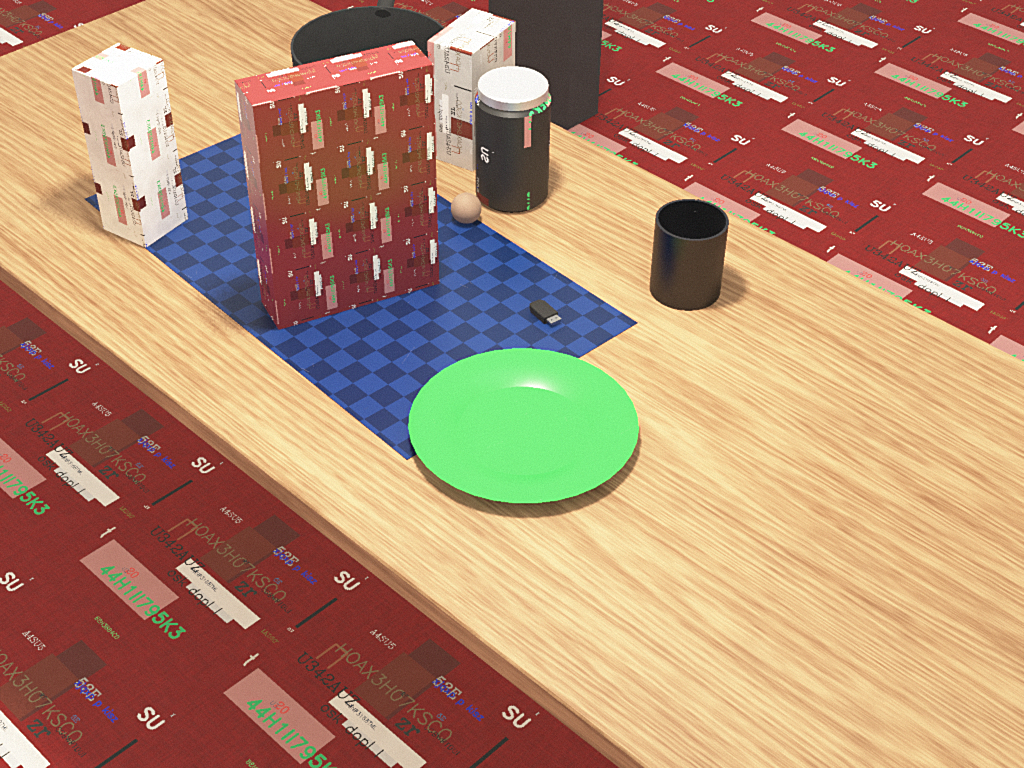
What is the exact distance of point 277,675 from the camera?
6.763ft

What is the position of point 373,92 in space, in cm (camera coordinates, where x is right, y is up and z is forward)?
(-13.8, 29.0, 150.2)

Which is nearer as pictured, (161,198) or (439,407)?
(439,407)

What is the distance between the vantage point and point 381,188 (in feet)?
5.176

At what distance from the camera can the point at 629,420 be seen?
1.503 m

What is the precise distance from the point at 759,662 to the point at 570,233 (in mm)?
652

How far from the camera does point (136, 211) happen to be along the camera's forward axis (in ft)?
5.613

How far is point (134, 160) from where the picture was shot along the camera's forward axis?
1.670 metres

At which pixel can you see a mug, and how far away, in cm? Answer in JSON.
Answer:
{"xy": [688, 261], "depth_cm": 162.0}

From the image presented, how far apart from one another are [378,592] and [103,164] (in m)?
0.776

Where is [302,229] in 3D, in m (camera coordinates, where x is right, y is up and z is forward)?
(-0.217, 0.160, 1.563)

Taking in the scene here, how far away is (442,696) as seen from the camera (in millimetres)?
2037

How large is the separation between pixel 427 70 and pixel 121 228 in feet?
1.491

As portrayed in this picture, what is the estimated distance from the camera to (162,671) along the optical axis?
206.5 cm

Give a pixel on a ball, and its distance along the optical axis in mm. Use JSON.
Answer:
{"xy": [466, 208], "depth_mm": 1759}

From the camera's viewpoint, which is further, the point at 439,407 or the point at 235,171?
the point at 235,171

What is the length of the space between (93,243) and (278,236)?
31.3 cm

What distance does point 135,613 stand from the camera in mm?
2143

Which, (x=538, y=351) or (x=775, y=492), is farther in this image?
(x=538, y=351)
